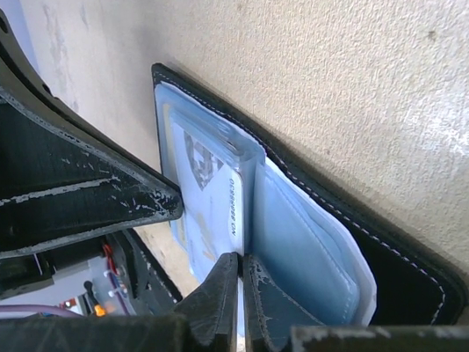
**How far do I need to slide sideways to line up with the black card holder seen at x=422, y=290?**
Right 1.7 in

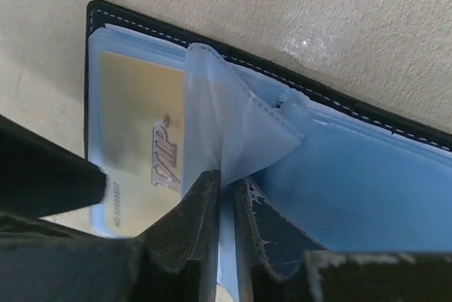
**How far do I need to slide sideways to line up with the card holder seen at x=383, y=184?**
Right 1.8 in

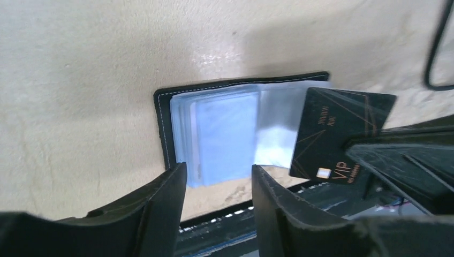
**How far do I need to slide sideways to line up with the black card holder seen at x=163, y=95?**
Left 1.6 in

